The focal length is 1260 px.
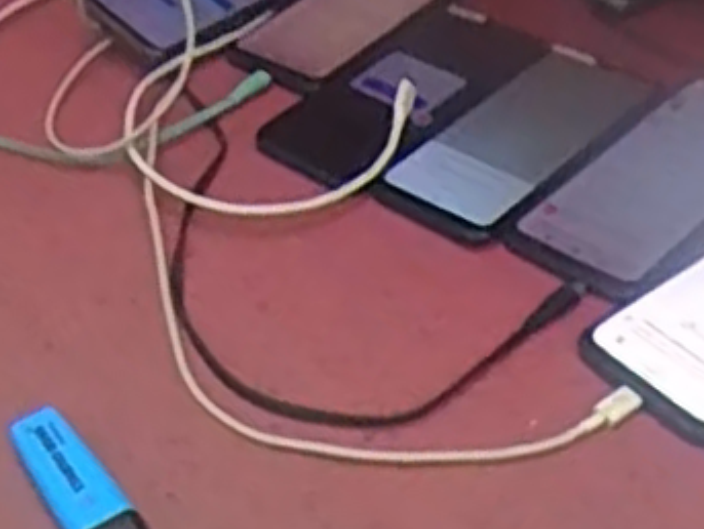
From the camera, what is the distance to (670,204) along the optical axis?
0.600 metres

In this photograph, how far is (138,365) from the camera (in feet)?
1.833

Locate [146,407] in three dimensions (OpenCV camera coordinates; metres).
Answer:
(-0.088, 0.061, 0.544)

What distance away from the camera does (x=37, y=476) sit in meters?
0.514

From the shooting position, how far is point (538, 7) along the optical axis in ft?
2.414

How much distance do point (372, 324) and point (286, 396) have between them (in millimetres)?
54

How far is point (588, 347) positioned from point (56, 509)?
0.759ft

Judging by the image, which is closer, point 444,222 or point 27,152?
point 444,222

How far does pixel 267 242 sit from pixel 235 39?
0.565 feet

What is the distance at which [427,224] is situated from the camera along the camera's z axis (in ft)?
2.018

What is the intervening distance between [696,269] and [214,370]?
221mm

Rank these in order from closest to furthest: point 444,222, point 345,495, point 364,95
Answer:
point 345,495
point 444,222
point 364,95

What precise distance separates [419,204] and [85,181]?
7.03 inches

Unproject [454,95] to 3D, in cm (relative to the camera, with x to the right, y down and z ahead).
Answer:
(5.5, -9.1, 67.8)

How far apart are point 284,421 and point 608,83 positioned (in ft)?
0.894

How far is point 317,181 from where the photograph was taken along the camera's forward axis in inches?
25.34

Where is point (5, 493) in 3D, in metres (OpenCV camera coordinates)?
(-0.142, 0.094, 0.517)

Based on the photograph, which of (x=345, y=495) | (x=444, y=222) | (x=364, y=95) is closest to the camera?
(x=345, y=495)

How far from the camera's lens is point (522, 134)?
653mm

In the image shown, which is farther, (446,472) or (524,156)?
(524,156)

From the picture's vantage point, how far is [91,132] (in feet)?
2.287

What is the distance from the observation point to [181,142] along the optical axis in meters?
0.674

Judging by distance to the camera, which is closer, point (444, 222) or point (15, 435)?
point (15, 435)
